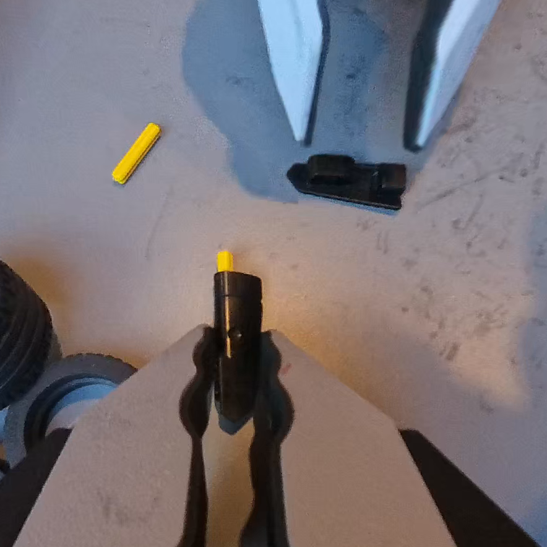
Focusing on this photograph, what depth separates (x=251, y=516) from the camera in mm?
131

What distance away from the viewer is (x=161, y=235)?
6.55 inches

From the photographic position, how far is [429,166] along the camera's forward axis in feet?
0.62

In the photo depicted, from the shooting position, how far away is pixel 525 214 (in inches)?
7.27

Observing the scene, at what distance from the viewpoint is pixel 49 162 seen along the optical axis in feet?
0.57

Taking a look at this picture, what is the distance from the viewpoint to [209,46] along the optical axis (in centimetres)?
20.0

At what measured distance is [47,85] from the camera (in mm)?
186

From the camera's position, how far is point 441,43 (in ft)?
0.49

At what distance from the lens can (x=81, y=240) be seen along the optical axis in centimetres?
16.3
